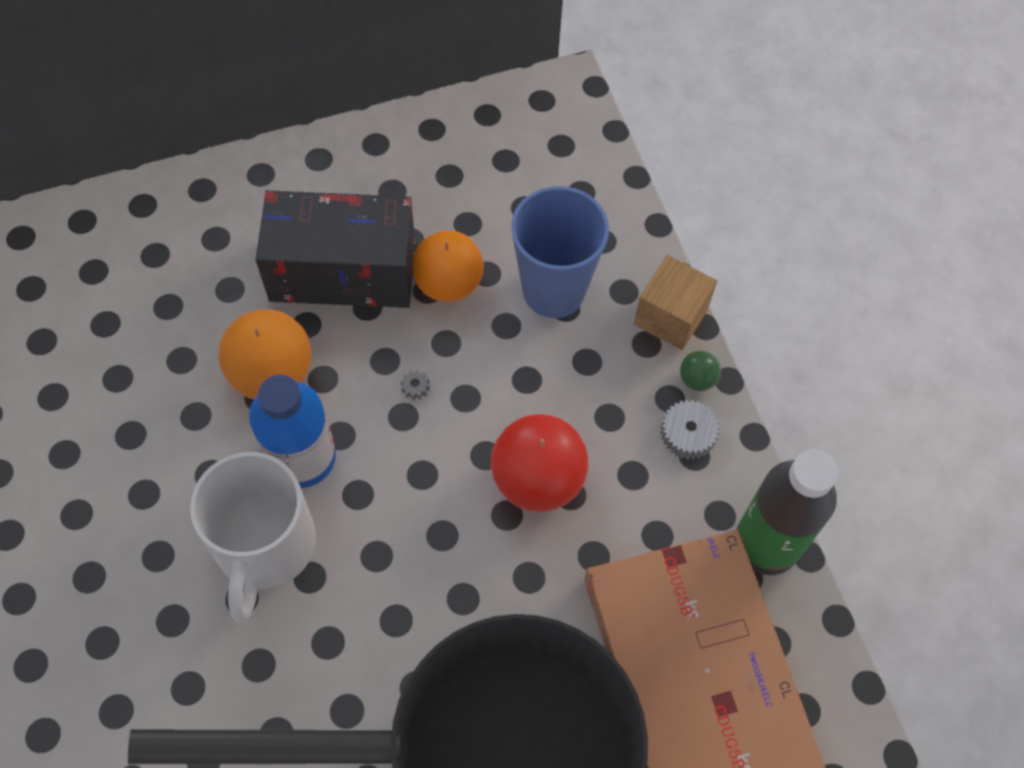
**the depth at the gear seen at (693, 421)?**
100.6 centimetres.

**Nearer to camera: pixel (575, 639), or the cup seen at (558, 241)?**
Pixel (575, 639).

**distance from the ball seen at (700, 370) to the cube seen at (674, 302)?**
6.0 centimetres.

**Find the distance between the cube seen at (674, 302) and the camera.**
101.5 centimetres.

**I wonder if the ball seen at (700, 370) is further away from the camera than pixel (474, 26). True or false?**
False.

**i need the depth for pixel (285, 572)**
93.8 centimetres.

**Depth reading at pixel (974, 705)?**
175.3 centimetres.

